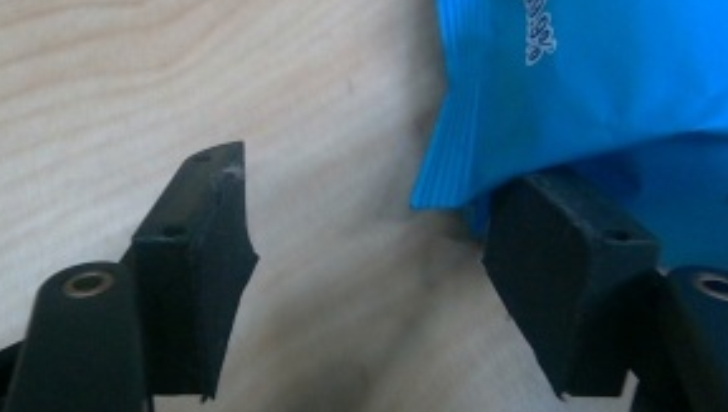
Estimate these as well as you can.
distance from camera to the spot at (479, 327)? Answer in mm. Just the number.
123
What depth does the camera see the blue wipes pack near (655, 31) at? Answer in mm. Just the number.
78
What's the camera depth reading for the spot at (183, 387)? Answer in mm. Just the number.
78
